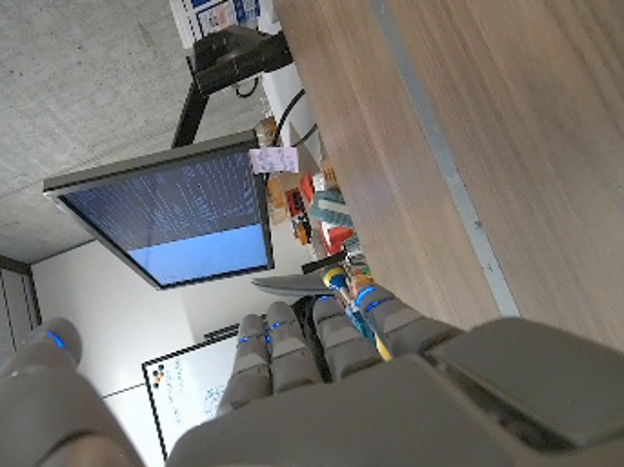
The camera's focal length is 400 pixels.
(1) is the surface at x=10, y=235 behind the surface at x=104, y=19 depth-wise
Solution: Yes.
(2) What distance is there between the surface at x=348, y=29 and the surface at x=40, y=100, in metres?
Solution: 1.29
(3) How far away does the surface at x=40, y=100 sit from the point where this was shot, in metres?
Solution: 1.24
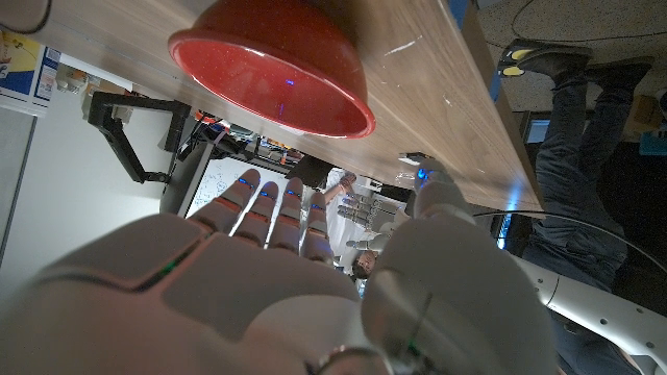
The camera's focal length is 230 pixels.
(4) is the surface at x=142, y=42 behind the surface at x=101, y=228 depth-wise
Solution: No.
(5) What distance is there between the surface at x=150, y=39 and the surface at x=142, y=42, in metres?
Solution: 0.03
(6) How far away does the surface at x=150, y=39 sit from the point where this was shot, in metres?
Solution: 0.29
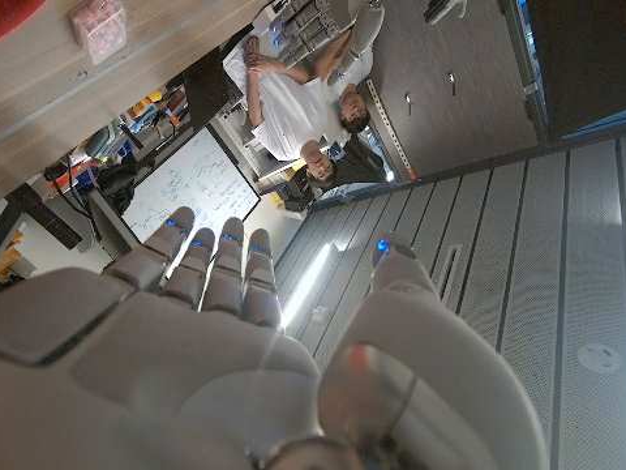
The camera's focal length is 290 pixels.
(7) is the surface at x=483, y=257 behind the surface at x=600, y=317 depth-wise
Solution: Yes.
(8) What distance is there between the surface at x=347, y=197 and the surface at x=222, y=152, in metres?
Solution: 1.42
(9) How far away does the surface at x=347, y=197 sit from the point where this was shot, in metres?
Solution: 3.22
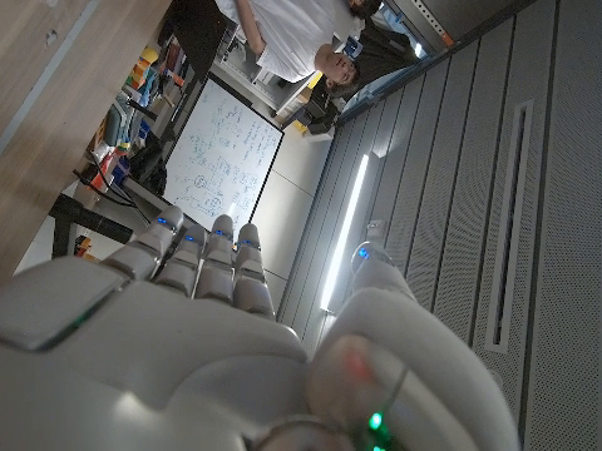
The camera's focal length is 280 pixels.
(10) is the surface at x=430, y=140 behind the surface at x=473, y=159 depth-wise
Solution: Yes.
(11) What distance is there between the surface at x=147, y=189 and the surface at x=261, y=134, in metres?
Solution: 1.92
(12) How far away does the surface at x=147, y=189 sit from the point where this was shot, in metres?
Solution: 0.62
